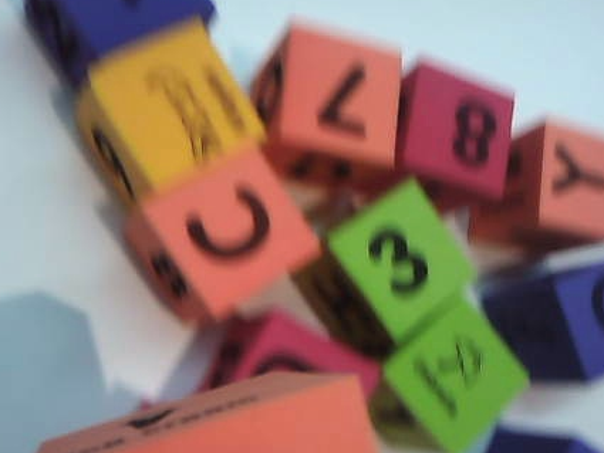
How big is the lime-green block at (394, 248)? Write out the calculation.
True size ≈ 5.0 cm
Edges: (367, 208), (437, 310)
Apparent size = √((437 − 367)² + (310 − 208)²) = 124 px
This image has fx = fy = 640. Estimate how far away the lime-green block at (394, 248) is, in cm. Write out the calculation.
Distance = focal length × true size ÷ apparent size = 640 × 5.0 ÷ 124 = 25.8 cm
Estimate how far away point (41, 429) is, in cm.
24.8
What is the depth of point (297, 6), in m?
0.31
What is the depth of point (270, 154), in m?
0.26
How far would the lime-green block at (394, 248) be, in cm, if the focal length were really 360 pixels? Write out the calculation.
Distance = focal length × true size ÷ apparent size = 360 × 5.0 ÷ 124 = 14.5 cm
